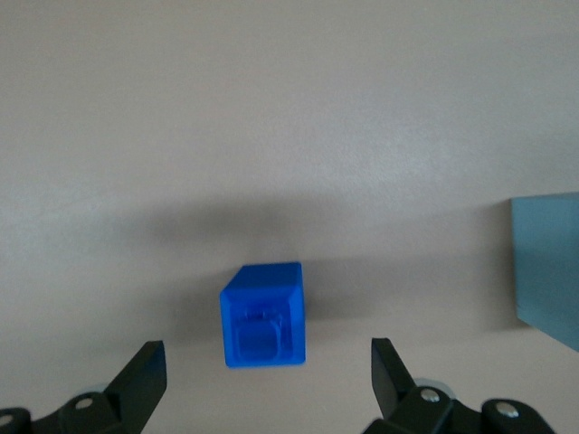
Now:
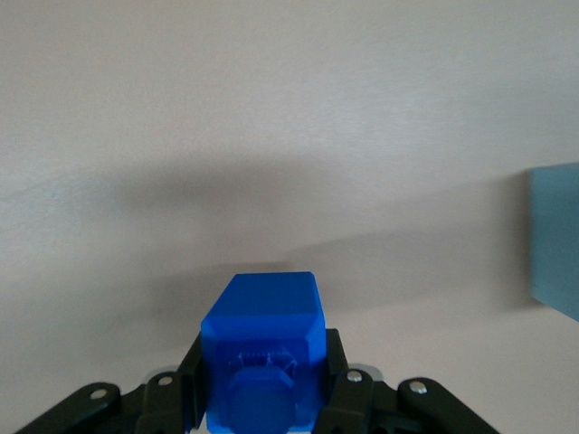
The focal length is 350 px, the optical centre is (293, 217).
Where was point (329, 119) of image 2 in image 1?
[330, 151]
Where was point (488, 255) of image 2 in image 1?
[474, 276]
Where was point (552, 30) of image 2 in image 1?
[524, 79]
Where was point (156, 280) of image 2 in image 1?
[173, 287]
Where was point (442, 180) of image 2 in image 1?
[430, 206]
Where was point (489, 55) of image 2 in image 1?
[470, 99]
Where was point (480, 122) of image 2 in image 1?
[464, 156]
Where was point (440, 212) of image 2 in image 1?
[428, 235]
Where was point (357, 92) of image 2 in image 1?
[354, 128]
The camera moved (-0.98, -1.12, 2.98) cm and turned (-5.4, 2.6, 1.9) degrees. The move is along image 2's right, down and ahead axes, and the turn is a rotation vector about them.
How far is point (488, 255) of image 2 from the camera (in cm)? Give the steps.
Same point in image 1: (474, 276)
Lens distortion: small
With the camera's turn undone = (474, 276) rotated by (5.4, -2.6, -1.9) degrees = (454, 236)
Disparity in x = 454 - 488 = -34 px
Pixels from centre = 454 - 293 = 161 px
Depth = (focal length * move right - pixels from centre * move ahead) / disparity = (350 * (-0.98) - 161 * 2.98) / (-34) = (-343 - 479.78) / (-34) = -822.78 / (-34) = 24.2 cm
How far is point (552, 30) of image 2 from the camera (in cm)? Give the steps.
Same point in image 1: (524, 79)
Lens distortion: small
With the camera's turn undone = (524, 79) rotated by (5.4, -2.6, -1.9) degrees = (506, 36)
Disparity in x = 506 - 552 = -46 px
Pixels from centre = 506 - 293 = 213 px
Depth = (focal length * move right - pixels from centre * move ahead) / disparity = (350 * (-0.98) - 213 * 2.98) / (-46) = (-343 - 634.74) / (-46) = -977.74 / (-46) = 21.3 cm
